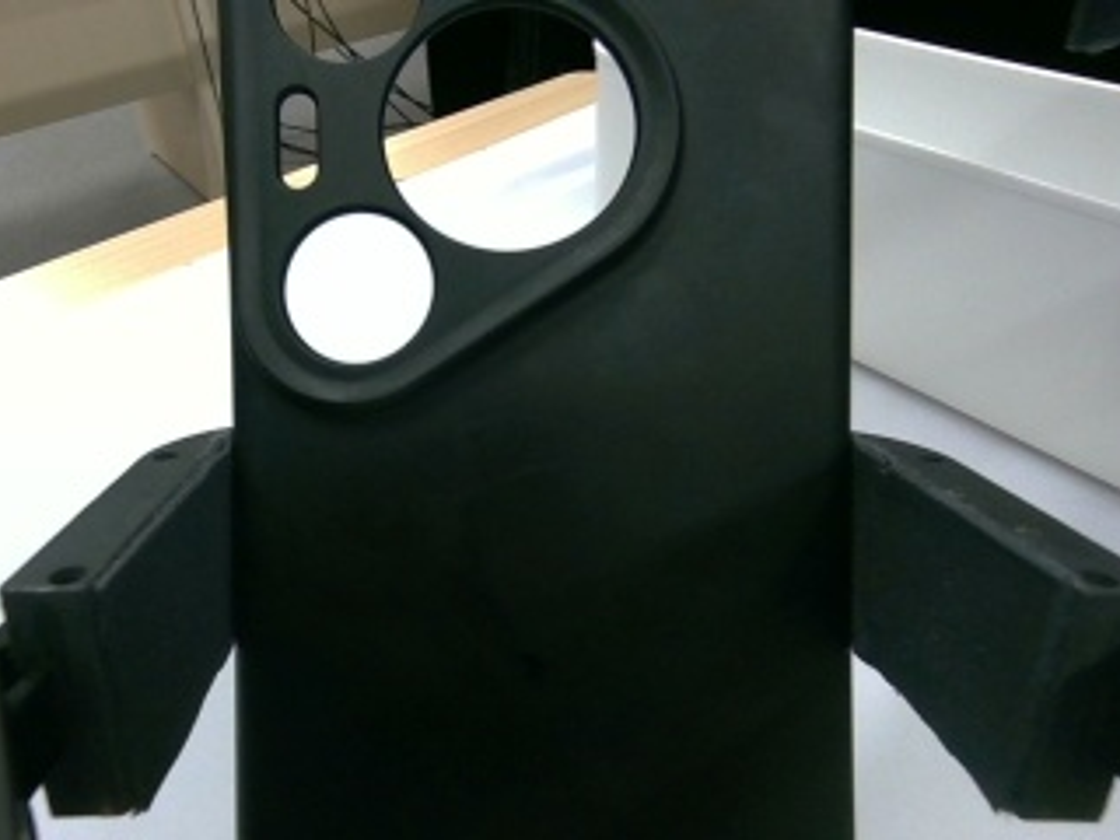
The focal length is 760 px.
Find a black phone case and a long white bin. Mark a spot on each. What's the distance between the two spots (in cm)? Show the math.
Black phone case: at (540, 498), depth ~ 8.4 cm
Long white bin: at (1062, 369), depth ~ 25.3 cm
Gap across the image ~ 19.2 cm
Depth gap = 25.3 - 8.4 = 16.9 cm
Straight-line distance = sqrt(gap across the image**2 + depth gap**2) = sqrt(19.2**2 + 16.9**2) = 25.6 cm
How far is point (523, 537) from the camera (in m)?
0.085
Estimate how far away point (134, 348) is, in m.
0.344
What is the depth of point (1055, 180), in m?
0.302
